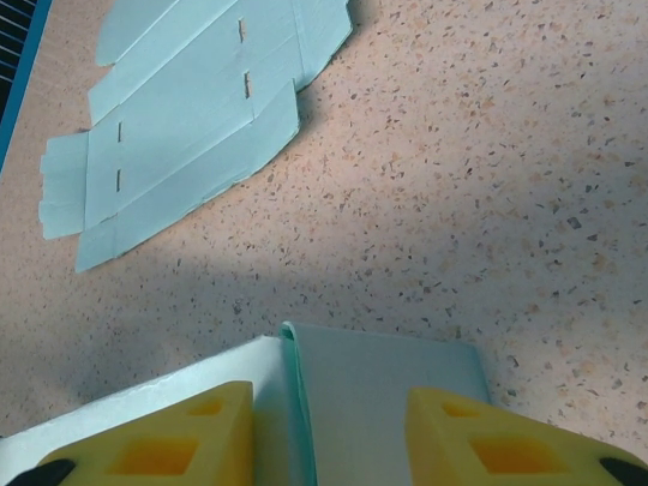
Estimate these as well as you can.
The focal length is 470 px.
how far away is point [166, 240] from the camera in this shot
[inches] Roughly is fine.
around 11 inches
What depth does the camera see point [588, 435] at? [inches] Roughly is fine.
around 5 inches
How far is point [588, 435] to point [381, 261]? [inches] Roughly is fine.
around 4 inches
the depth at point [381, 261]? [inches] Roughly is fine.
around 8 inches
How far off is point [612, 395] from whoever took this picture? [inches] Roughly is fine.
around 5 inches
What's the distance between point [321, 405] and point [591, 447]? [inches] Roughly is fine.
around 2 inches
